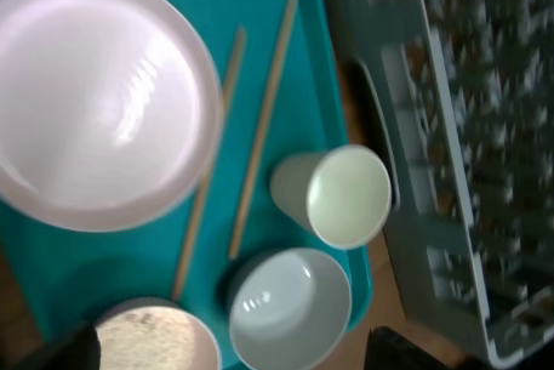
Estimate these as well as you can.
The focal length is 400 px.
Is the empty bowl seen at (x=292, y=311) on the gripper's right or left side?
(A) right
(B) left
A
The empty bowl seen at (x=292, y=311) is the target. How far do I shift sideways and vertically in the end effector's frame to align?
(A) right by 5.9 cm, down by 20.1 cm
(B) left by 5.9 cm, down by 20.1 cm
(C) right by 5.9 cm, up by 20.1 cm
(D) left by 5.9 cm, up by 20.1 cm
A
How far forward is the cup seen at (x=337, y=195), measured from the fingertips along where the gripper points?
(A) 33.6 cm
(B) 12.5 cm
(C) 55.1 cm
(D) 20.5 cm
D
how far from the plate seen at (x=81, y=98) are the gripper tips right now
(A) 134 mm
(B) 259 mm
B
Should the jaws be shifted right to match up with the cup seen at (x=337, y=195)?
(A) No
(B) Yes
B
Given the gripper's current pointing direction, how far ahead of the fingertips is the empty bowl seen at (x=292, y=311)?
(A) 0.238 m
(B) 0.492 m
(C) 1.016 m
A
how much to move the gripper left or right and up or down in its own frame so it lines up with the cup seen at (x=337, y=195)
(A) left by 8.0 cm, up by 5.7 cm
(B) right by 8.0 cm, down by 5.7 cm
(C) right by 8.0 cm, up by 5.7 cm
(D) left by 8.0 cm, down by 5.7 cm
B
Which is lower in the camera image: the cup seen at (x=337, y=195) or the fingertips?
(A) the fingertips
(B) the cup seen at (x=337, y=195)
A
